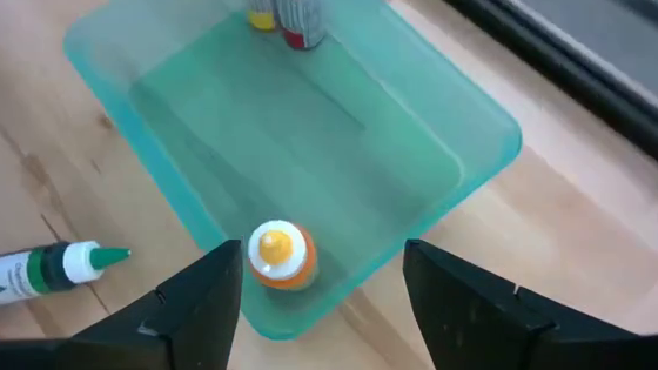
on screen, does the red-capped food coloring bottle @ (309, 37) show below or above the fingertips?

above

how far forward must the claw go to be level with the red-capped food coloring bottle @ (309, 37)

22.7 centimetres

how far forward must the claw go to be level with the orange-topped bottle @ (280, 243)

5.9 centimetres

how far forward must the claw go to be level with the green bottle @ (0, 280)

12.0 centimetres

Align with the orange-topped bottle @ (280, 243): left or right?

left

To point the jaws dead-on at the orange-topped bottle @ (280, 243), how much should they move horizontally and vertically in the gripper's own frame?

1.8 centimetres left / 2.5 centimetres down

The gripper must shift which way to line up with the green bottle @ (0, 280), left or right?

left

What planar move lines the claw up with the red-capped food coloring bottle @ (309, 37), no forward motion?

0.1 centimetres left / 6.8 centimetres up

